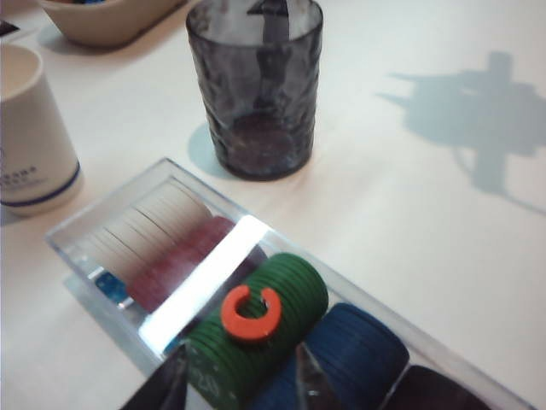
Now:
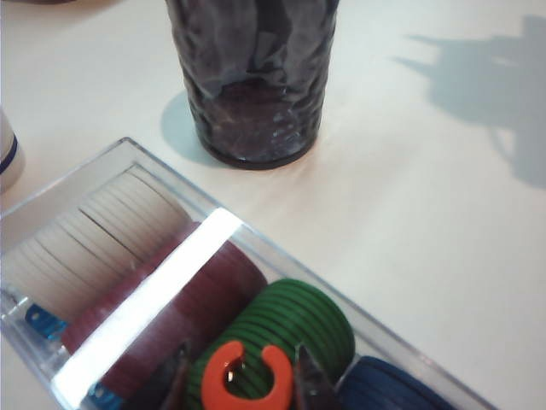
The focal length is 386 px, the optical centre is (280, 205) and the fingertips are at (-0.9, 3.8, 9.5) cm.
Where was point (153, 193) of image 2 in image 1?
[186, 196]
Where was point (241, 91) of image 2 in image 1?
[249, 122]
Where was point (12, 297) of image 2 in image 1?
[90, 266]
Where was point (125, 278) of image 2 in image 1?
[166, 254]
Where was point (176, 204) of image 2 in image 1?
[201, 204]
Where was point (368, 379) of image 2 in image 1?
[341, 318]
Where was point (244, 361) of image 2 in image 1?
[249, 299]
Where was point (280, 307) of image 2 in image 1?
[274, 269]
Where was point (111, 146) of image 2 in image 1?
[154, 164]
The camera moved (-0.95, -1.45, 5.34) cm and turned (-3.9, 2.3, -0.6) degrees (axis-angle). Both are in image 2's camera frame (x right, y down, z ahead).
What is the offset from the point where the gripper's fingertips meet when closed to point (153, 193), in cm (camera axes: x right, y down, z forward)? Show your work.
Same point in image 1: (186, 196)
Lens distortion: small
Without the rotation = (186, 196) rotated by (3.9, -2.3, 0.6) degrees = (169, 168)
Disparity in y = 168 - 193 = -25 px
Pixels from centre = 168 - 205 = -37 px
Depth = (focal length × move down - pixels from centre × move ahead) / disparity = (386 × (-1.45) - (-37) × 5.34) / (-25) = (-559.7 - (-197.58)) / (-25) = -362.12 / (-25) = 14.5 cm
Right of the camera = (x - centre x) × depth / focal length = (153 - 280) × 14.5 / 386 = -4.8 cm
Down from the camera = (y - centre y) × depth / focal length = (193 - 205) × 14.5 / 386 = -0.5 cm
From the fingertips = (right, down, depth) - fingertips = (-4.8, -0.5, 14.5) - (-0.9, 3.8, 9.5) = (-3.9, -4.3, 5.0) cm
Between the fingers? no
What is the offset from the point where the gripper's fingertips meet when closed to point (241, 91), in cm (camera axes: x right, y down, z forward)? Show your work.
Same point in image 1: (249, 122)
Lens distortion: small
Without the rotation = (249, 122) rotated by (3.9, -2.3, 0.6) degrees = (234, 93)
Disparity in x = 234 - 241 = -7 px, too small to triangulate
Estimated depth ≈ 17.0 cm
Right of the camera = (x - centre x) × depth / focal length = (241 - 280) × 17.0 / 386 = -1.7 cm
Down from the camera = (y - centre y) × depth / focal length = (91 - 205) × 17.0 / 386 = -5.0 cm
From the fingertips = (right, down, depth) - fingertips = (-1.7, -5.0, 17.0) - (-0.9, 3.8, 9.5) = (-0.8, -8.8, 7.5) cm
Between the fingers? no
